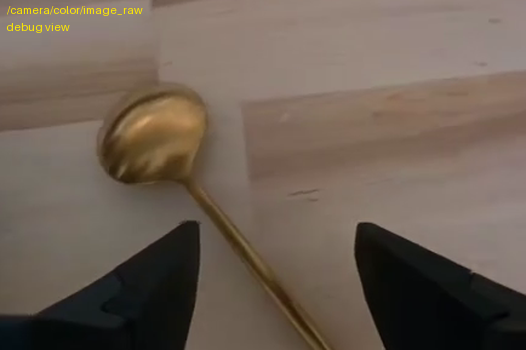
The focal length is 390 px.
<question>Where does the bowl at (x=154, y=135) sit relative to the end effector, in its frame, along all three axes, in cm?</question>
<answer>3.9 to the left, 2.5 up, 2.1 forward</answer>
